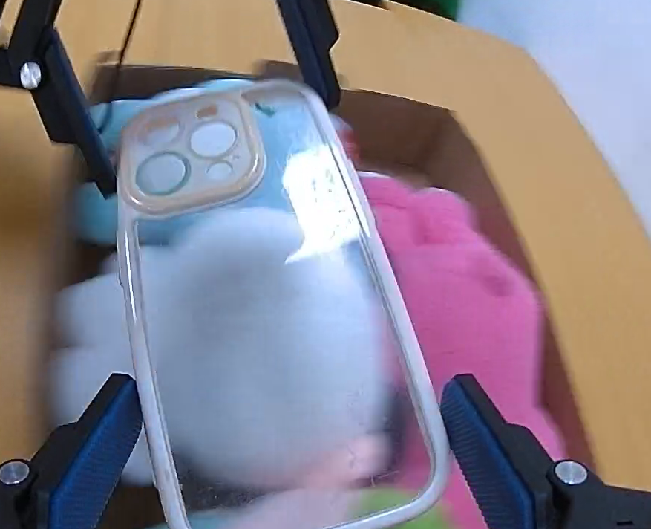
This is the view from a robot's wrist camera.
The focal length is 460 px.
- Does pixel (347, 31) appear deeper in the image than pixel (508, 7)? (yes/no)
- no
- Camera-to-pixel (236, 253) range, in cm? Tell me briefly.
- It's 13.2 centimetres away.
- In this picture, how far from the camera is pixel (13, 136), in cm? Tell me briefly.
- 37.9 centimetres.
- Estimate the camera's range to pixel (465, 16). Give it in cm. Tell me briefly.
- Maybe 115.6 centimetres.
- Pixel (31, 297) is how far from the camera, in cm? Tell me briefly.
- That's 31.3 centimetres.
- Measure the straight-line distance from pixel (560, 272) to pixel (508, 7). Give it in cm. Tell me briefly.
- I'd say 82.6 centimetres.
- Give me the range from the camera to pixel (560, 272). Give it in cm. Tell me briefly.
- The camera is 56.2 centimetres from pixel (560, 272).
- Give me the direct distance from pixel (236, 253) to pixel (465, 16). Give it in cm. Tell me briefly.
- I get 132.8 centimetres.
